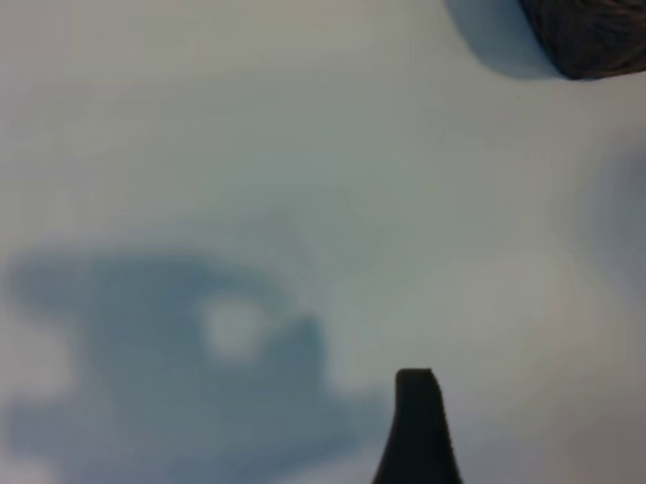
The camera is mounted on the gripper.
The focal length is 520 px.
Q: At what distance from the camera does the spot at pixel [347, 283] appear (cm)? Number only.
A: 29.8
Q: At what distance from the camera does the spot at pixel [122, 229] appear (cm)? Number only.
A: 28.9
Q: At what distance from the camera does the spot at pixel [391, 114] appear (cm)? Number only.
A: 33.3
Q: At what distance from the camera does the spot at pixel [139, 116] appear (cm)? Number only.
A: 30.5
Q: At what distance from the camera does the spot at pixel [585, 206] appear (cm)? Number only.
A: 33.3
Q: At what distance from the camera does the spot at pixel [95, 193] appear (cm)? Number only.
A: 29.0
